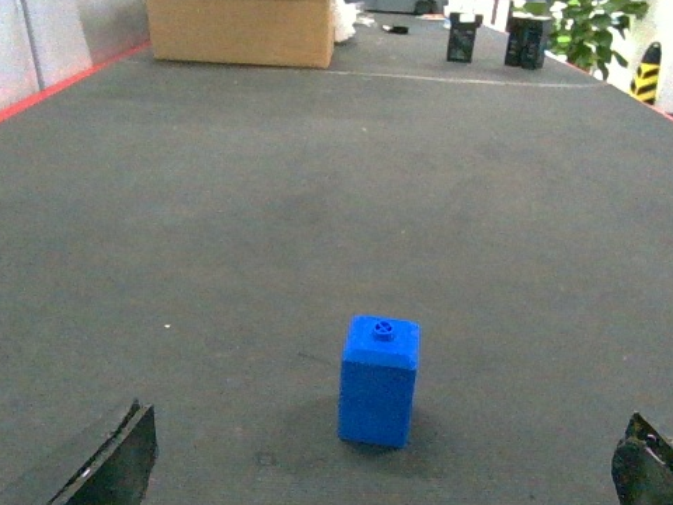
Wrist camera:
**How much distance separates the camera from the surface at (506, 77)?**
1525 mm.

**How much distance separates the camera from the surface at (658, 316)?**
518 mm.

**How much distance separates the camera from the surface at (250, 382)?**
418 mm.

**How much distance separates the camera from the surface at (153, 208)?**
690 mm.

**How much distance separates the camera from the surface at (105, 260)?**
574 mm.

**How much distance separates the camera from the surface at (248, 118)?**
1060 mm.

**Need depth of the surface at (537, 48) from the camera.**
1632 mm.

